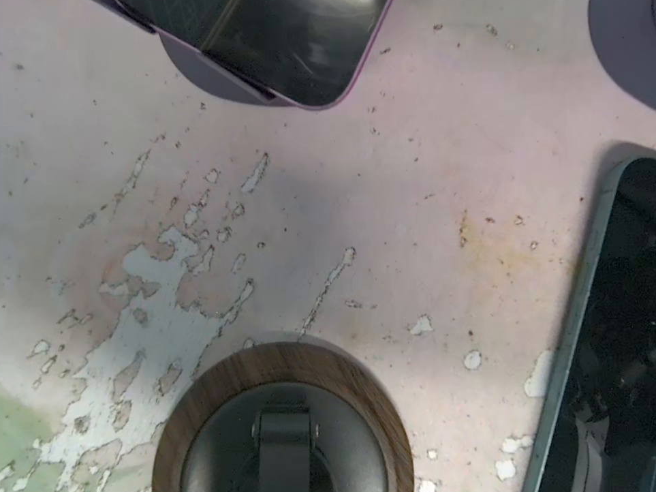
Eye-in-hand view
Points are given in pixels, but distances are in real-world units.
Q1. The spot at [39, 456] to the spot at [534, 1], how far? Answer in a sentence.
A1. The real-world distance between the spot at [39, 456] and the spot at [534, 1] is approximately 9.7 in.

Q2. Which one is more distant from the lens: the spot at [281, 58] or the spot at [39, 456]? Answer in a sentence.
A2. Between the spot at [281, 58] and the spot at [39, 456], the greater distance from the camera belongs to the spot at [39, 456].

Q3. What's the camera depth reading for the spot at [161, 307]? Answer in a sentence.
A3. The spot at [161, 307] appears at a camera distance of 6.6 in.

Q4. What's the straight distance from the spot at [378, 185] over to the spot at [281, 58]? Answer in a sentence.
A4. Taking depth into account, the spot at [378, 185] and the spot at [281, 58] are 2.8 in apart.

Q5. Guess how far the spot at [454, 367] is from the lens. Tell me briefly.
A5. The spot at [454, 367] sits 6.9 in from the camera.

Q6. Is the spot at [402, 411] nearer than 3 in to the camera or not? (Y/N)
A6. N

